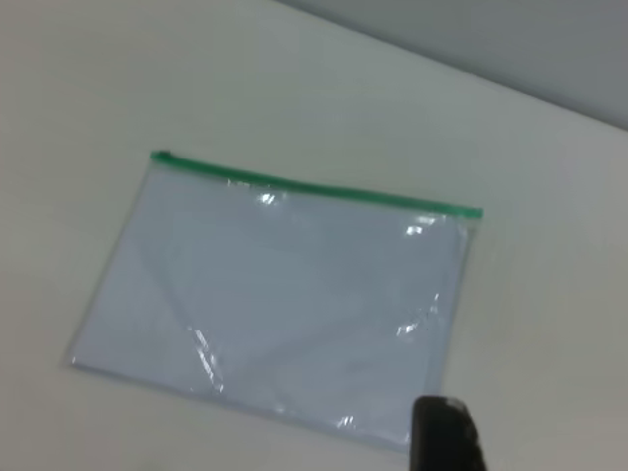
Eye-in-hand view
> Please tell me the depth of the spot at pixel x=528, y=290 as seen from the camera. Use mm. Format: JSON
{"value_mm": 678}
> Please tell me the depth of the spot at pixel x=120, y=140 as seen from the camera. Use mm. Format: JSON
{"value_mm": 771}
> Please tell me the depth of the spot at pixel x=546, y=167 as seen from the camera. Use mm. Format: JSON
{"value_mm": 744}
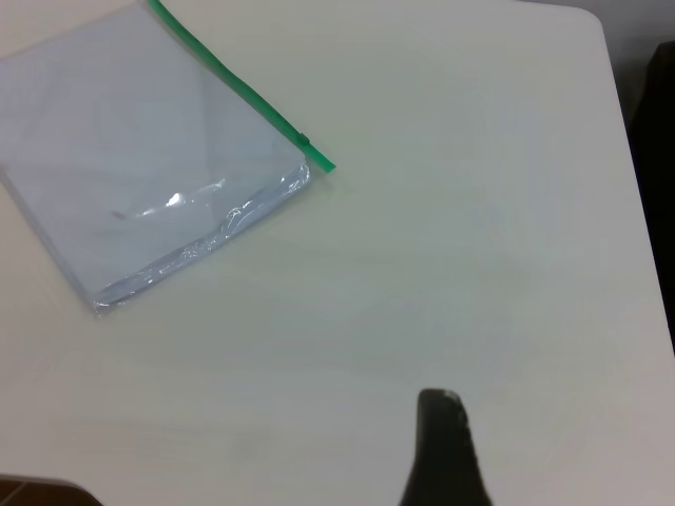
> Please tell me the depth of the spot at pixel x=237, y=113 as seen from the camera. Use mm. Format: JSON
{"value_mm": 556}
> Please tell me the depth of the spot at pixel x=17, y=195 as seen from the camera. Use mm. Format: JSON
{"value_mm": 503}
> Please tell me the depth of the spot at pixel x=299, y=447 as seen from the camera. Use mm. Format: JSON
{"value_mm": 415}
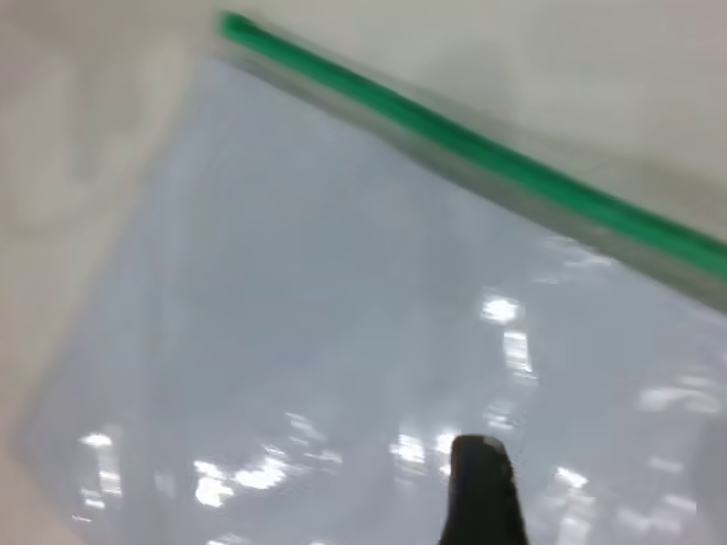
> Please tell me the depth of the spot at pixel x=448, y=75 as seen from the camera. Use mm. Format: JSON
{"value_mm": 251}
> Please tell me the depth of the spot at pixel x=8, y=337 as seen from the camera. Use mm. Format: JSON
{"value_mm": 381}
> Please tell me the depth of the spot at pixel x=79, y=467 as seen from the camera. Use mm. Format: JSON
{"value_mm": 337}
